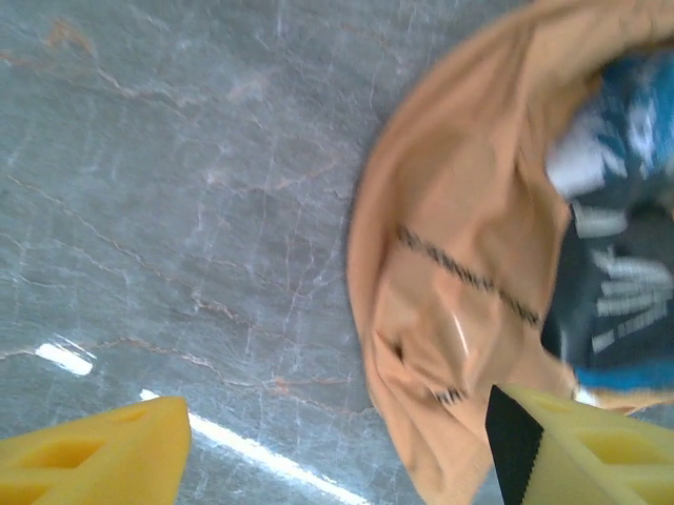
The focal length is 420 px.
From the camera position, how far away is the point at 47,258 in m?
0.178

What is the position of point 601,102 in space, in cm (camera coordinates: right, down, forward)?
(9.9, -5.6, 15.1)

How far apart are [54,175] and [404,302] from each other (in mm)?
160

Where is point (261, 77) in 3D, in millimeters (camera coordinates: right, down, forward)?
(-32, -80, 188)

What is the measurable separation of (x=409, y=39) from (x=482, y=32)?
0.128 ft

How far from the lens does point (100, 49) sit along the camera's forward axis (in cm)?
17.3

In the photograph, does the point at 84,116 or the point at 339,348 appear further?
the point at 339,348

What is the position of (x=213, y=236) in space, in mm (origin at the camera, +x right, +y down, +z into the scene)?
(-55, -8, 191)

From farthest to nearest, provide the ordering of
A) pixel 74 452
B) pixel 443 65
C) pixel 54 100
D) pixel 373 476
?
pixel 373 476 → pixel 443 65 → pixel 54 100 → pixel 74 452

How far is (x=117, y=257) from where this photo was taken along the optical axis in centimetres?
18.4

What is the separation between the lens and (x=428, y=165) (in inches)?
6.73

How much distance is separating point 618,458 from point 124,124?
0.197 metres

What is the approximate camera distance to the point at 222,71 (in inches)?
7.24

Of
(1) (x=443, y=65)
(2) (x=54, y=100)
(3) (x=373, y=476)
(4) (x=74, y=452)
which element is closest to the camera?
(4) (x=74, y=452)

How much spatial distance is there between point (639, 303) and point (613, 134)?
0.060m

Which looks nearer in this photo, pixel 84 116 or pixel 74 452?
pixel 74 452

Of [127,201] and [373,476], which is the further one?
[373,476]

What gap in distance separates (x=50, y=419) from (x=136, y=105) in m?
0.146

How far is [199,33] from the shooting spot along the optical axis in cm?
18.0

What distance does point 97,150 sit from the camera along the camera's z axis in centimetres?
17.7

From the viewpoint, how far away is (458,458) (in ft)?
0.694

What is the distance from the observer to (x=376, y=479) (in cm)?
22.3

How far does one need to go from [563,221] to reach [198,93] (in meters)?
0.158
